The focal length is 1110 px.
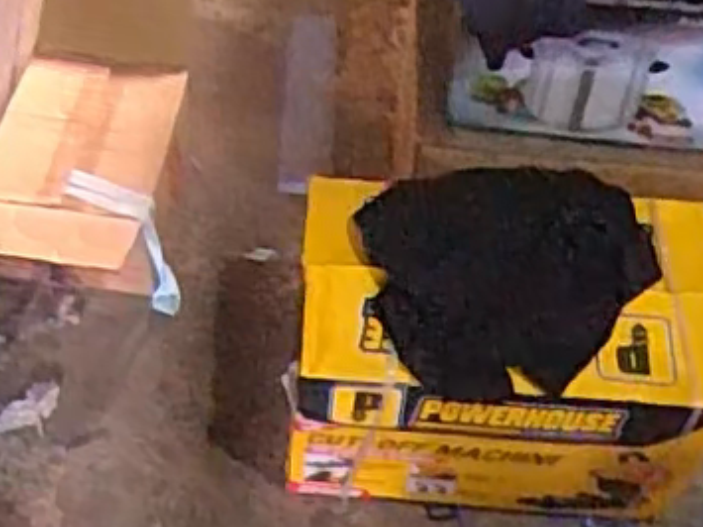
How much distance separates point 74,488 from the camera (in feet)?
5.63

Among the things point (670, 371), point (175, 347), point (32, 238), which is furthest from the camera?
point (175, 347)

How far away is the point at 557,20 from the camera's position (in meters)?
1.64

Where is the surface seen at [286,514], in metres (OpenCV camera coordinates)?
(-0.101, 0.380, 1.689)

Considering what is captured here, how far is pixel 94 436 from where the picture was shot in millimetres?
1776

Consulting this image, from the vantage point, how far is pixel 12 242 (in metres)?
1.67

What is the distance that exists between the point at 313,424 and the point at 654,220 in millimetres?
569

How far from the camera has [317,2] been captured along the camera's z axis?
2590 millimetres

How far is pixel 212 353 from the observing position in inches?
73.96

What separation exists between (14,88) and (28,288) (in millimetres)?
373

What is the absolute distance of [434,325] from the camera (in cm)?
143.6

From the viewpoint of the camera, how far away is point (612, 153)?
1775 mm

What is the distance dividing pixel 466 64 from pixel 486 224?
35.7 centimetres

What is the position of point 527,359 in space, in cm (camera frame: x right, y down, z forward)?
(22.0, 12.0, 140.8)

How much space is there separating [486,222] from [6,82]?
0.94m

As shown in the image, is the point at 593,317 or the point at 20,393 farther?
the point at 20,393

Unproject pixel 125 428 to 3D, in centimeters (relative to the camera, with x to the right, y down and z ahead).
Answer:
(-36.9, 26.9, 179.3)

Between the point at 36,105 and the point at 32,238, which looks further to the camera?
the point at 36,105

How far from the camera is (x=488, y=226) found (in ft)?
4.92

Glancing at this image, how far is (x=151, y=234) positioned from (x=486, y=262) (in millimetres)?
643

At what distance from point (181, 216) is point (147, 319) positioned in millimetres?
217

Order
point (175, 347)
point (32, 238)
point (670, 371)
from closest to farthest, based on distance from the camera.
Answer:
point (670, 371) < point (32, 238) < point (175, 347)

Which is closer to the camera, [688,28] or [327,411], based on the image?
[327,411]
